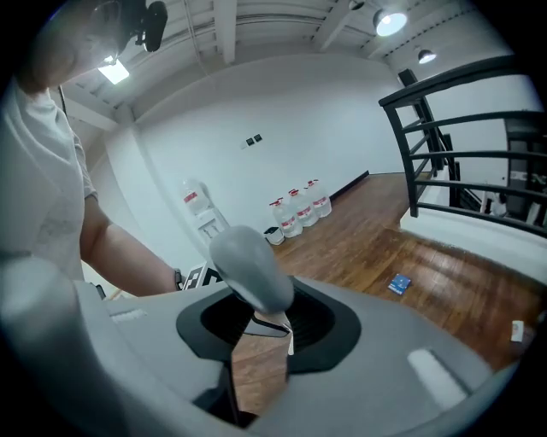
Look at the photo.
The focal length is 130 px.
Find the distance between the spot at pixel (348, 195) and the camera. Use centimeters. 189cm.
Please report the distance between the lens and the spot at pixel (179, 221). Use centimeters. 150cm.
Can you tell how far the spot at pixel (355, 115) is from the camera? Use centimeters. 181cm.
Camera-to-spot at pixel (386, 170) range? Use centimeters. 213cm.
